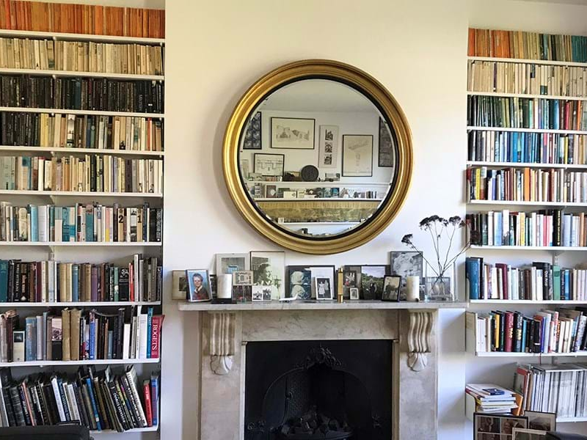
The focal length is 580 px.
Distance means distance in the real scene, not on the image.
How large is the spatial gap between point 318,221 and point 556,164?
1.59 m

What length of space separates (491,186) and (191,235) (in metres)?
1.88

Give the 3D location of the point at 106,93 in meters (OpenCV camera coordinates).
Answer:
(-1.11, -0.75, 3.51)

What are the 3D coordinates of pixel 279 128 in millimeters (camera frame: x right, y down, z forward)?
(-84, -553, 3509)

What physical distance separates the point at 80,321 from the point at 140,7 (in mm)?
1917

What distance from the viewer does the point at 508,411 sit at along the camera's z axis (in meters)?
3.42

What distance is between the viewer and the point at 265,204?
349 cm

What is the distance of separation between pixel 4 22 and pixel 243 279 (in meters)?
2.05

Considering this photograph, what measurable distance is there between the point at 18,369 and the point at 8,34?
6.55ft

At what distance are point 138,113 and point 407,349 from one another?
7.06 feet

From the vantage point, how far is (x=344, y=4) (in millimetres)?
3559

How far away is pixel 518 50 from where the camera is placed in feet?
12.0

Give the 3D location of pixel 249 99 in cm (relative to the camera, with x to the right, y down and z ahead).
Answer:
(-26, -72, 346)

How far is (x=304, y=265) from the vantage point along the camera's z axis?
3534 mm

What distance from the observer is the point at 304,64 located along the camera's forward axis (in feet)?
11.4

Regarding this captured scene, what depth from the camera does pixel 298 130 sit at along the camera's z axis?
3.51 meters

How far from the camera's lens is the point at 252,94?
11.4ft

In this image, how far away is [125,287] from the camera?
3.48 metres
